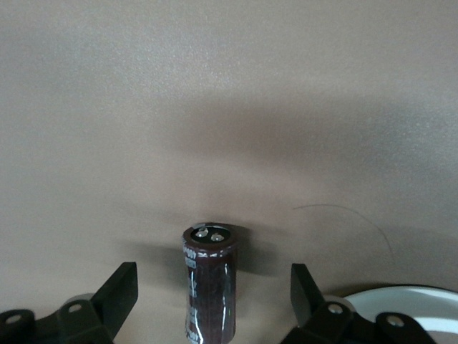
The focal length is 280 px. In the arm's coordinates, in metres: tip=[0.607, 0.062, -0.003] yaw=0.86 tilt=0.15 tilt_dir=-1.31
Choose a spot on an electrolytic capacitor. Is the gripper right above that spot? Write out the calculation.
Electrolytic capacitor: pixel (209, 243)
Going straight down, the gripper lands at: (213, 280)
Offset right in the picture ≈ 0.001 m
Offset up in the picture ≈ 0.033 m
Picture right, in the arm's axes = (cos(yaw), sin(yaw)) = (cos(0.86), sin(0.86)) = (0.652, 0.758)
Picture up, in the arm's axes = (-sin(yaw), cos(yaw)) = (-0.758, 0.652)
Move = offset right * picture right + offset up * picture up = 0.001 * (0.652, 0.758) + 0.033 * (-0.758, 0.652) = (-0.024, 0.022) m
New position = tip + move = (0.607, 0.062) + (-0.024, 0.022) = (0.583, 0.084) m
Distance to move = sqrt((-0.024)^2 + 0.022^2) = 0.033 m
Lined up (within 0.02 m)? 0.033 >= 0.02, so no
